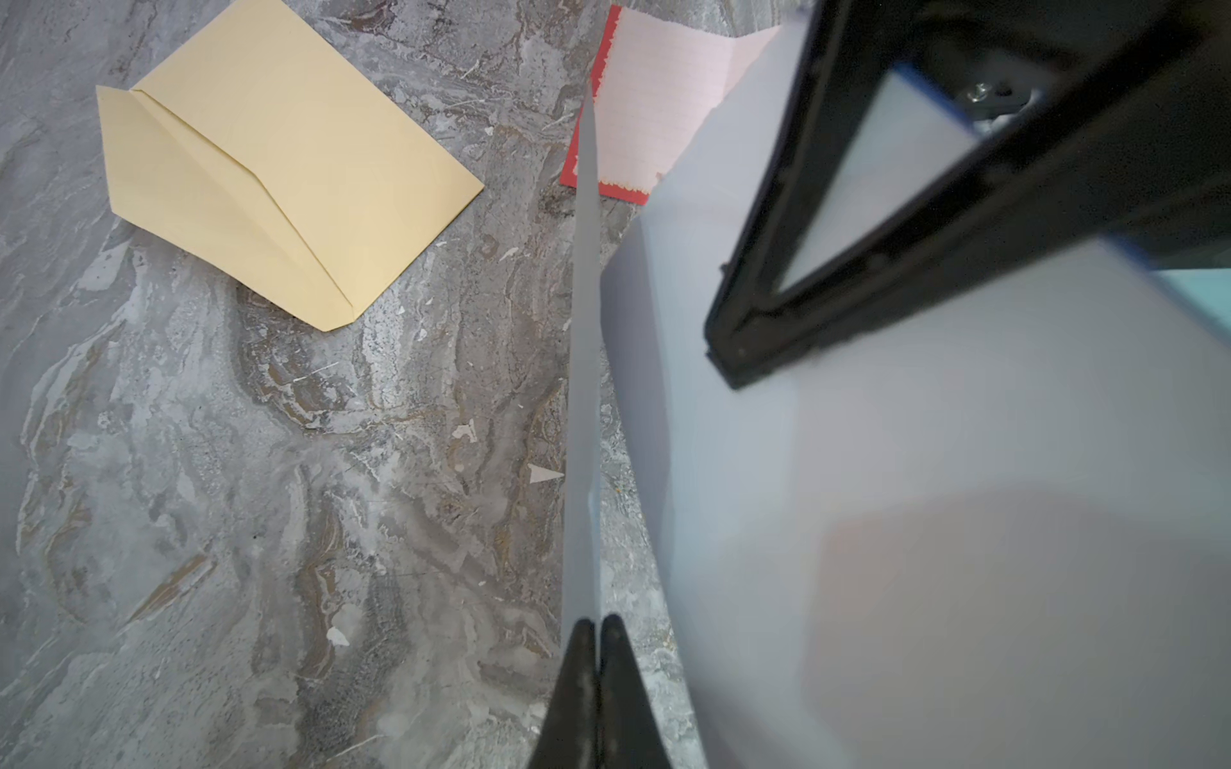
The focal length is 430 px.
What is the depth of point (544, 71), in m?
0.280
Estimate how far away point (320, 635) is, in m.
0.224
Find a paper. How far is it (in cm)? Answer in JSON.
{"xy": [267, 161], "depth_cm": 26.8}
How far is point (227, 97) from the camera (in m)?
0.276
